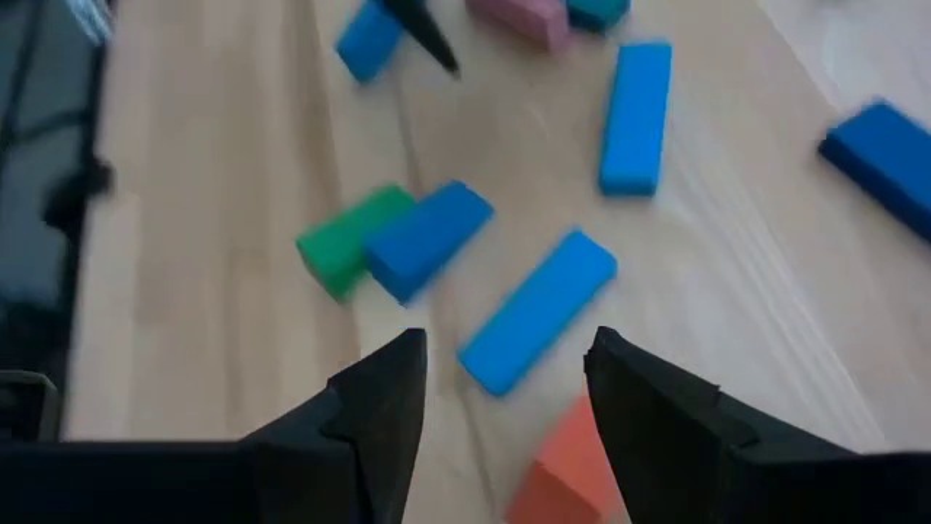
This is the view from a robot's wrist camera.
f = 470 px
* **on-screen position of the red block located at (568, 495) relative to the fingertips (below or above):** Below.
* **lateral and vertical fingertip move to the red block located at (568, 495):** Right by 0.024 m, then down by 0.073 m.
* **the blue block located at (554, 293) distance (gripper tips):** 0.091 m.
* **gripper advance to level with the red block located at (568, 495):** 0.026 m.
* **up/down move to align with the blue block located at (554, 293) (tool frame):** Down by 0.024 m.
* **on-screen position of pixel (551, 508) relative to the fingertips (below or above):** Below.
